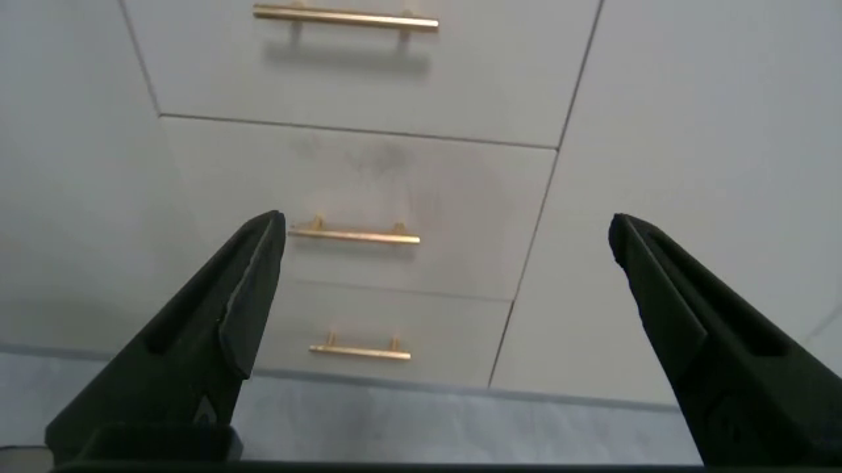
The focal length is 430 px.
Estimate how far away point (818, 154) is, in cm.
44.2
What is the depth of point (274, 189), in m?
0.490
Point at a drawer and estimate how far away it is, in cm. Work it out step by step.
Position in the image: (475, 80)
Edge pixels: (149, 73), (576, 73)
Apparent span = 576 − 149 = 427 px
Real span ≈ 39.7 cm
Depth = focal length × real span ÷ apparent span = 430 × 39.7 ÷ 427 = 40.0 cm
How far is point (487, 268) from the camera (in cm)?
56.4
